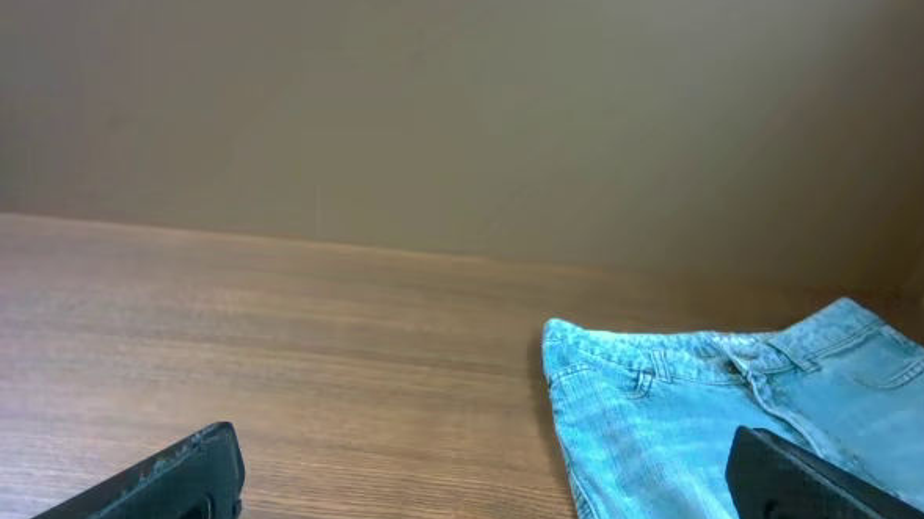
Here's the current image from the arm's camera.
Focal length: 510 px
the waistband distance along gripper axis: 32 centimetres
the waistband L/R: right
